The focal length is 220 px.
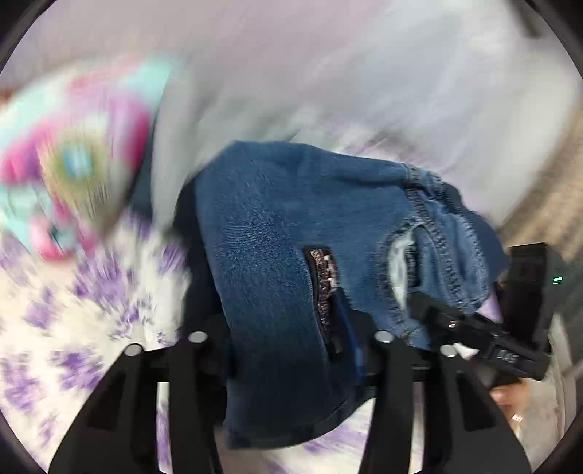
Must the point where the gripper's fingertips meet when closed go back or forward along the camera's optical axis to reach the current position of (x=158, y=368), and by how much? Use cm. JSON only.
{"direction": "back", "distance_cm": 6.8}

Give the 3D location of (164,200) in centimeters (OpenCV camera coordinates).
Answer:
(-13.1, -4.1, 20.5)

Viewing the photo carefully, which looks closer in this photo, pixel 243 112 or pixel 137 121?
pixel 137 121

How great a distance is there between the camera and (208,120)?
25.6cm

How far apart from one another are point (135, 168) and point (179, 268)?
13.2 centimetres

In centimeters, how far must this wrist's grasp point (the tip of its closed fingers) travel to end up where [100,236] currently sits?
20.2

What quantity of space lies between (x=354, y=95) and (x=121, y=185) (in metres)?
0.502

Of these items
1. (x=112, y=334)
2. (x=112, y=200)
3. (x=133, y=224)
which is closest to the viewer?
(x=112, y=334)

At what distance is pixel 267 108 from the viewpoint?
0.301m

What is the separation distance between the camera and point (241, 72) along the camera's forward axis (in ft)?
1.261

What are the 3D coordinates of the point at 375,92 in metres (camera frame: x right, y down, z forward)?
(0.204, -0.352, 0.422)

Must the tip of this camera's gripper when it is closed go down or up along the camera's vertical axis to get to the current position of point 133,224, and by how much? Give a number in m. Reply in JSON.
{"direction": "up", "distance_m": 0.054}

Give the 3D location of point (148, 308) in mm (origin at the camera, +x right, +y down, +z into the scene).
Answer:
(-139, 67, 182)

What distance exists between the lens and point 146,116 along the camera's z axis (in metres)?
0.219

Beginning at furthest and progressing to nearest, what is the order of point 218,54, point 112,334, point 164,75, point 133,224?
point 218,54 → point 164,75 → point 133,224 → point 112,334

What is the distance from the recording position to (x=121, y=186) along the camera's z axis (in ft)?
0.619

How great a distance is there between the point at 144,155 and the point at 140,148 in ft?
0.039

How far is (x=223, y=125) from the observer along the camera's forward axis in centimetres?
26.1

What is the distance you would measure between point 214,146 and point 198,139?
0.023 metres

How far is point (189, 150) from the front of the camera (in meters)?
0.228

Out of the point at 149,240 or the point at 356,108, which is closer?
the point at 149,240

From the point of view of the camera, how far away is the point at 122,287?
6.87 inches

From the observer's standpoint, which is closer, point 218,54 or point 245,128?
point 245,128

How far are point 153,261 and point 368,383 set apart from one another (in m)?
0.237

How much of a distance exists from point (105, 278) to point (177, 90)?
0.851 feet

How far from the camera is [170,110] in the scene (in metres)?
0.227

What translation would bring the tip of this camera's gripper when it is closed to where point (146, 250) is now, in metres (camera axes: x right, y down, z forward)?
(-0.163, -0.023, 0.088)
